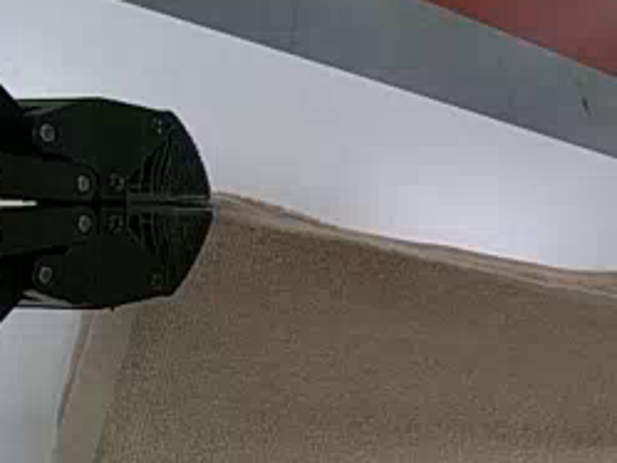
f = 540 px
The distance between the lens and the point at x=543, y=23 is 230.9 cm.
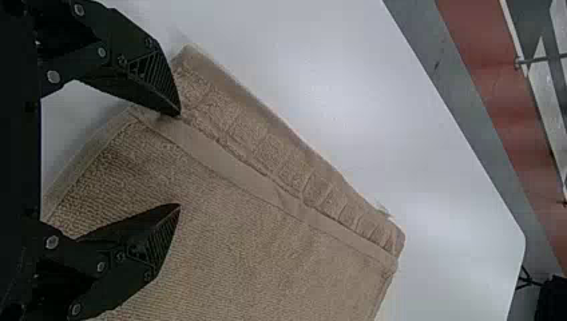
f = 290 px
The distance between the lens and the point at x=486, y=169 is 248.3 cm.
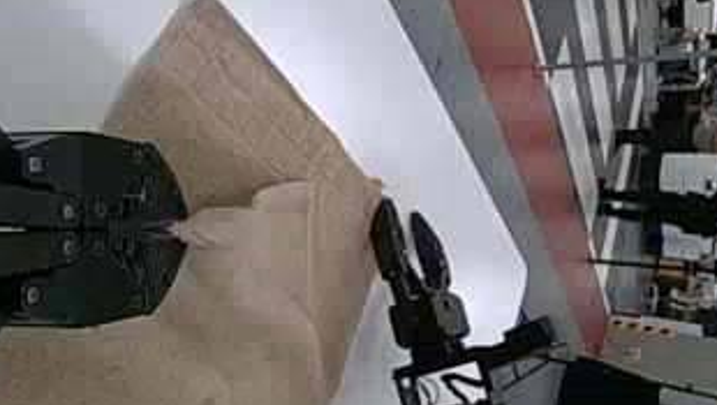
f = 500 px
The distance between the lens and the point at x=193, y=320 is 38.0 cm.
